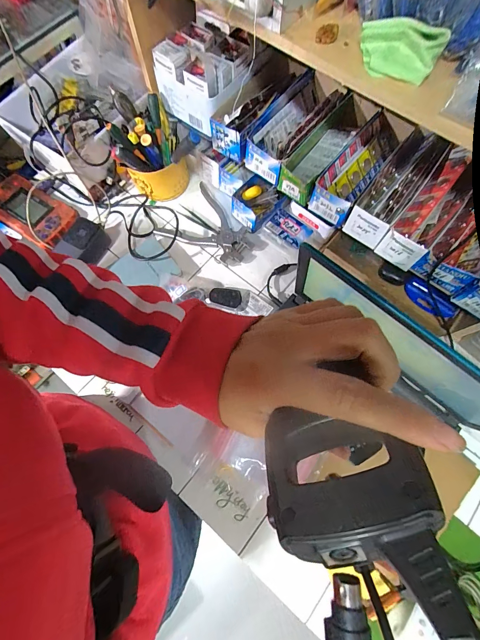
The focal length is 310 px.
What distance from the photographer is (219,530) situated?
0.448 meters

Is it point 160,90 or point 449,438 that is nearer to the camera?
point 449,438

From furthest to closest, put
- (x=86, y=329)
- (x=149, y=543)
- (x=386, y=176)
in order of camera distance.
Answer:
(x=386, y=176)
(x=149, y=543)
(x=86, y=329)

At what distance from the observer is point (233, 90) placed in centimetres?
49.0

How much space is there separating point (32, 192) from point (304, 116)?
1.678 feet

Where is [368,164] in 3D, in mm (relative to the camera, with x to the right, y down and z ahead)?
(204, -246, 486)

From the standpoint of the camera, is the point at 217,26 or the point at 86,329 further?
the point at 217,26

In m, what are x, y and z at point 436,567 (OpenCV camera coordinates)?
(0.056, 0.071, 0.088)

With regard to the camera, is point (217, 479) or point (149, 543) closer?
point (149, 543)

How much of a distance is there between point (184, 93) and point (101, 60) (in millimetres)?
239

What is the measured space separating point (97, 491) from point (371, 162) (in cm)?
56.4

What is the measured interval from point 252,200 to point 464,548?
643mm

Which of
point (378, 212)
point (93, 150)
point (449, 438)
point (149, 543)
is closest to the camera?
point (449, 438)

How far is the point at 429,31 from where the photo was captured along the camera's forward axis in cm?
29.6

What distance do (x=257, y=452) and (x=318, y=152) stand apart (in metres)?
0.490

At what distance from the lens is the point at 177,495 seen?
46.1cm

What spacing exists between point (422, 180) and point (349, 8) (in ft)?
0.742

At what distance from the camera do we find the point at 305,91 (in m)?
0.512

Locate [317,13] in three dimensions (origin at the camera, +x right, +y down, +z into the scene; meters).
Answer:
(0.088, -0.348, 0.349)

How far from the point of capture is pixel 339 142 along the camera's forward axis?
510 millimetres

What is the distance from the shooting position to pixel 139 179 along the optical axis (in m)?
0.568

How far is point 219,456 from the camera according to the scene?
460 mm

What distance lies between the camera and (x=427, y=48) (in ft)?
0.977
